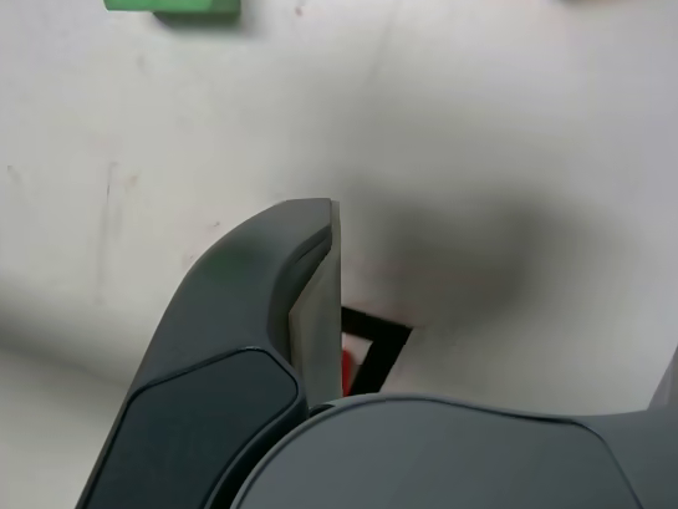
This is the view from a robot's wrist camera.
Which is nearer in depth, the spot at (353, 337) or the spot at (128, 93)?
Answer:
the spot at (128, 93)
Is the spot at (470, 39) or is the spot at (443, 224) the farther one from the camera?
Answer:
the spot at (443, 224)
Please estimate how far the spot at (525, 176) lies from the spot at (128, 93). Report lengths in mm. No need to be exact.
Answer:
191 mm
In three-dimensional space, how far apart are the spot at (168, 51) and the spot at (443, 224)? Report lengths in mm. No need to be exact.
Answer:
153 mm
